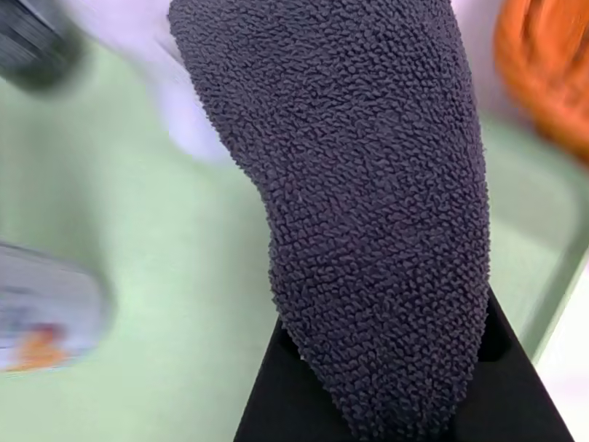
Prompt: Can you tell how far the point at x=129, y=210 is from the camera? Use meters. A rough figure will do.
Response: About 0.25 m

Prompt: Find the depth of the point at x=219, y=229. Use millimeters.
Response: About 244 mm

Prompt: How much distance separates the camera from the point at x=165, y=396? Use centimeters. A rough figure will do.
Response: About 22 cm

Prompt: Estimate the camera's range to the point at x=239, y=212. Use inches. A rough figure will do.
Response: About 10 in

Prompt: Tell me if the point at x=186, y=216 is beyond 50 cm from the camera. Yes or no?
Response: No

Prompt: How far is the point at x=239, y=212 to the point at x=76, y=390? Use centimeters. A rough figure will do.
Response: About 11 cm

